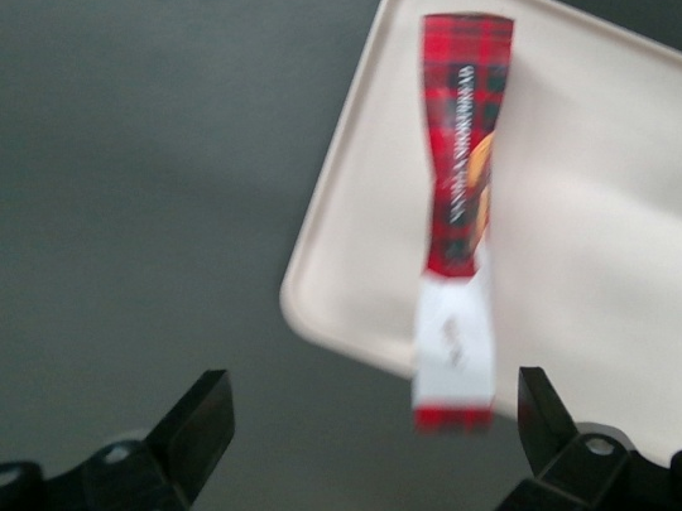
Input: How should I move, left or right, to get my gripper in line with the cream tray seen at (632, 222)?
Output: My answer: right.
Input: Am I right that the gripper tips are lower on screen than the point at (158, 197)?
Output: Yes.
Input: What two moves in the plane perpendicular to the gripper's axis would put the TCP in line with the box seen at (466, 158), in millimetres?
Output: Shift 46 millimetres to the right and 64 millimetres up.
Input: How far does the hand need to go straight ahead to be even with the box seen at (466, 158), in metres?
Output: 0.126 metres ahead.
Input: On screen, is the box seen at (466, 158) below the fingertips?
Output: No.
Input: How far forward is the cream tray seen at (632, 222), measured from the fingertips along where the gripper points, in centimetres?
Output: Something like 17.0 centimetres.
